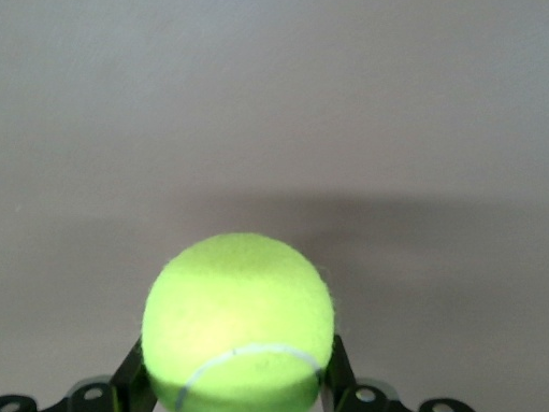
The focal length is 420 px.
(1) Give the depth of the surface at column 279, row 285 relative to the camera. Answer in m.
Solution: around 0.120 metres
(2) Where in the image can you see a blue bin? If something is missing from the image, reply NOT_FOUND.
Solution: NOT_FOUND
